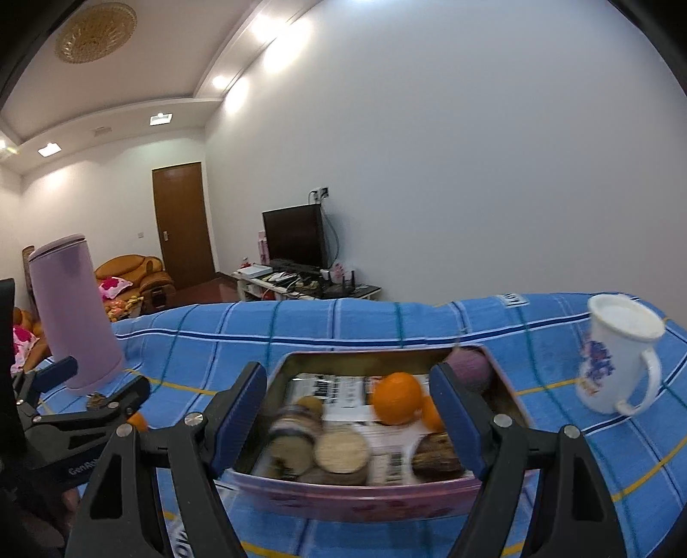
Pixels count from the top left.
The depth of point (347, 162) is 1.540 m.
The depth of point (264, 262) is 2.460 m.
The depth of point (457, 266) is 1.231 m.
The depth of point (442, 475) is 0.137 m.
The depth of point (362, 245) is 1.653 m.
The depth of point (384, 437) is 0.199 m.
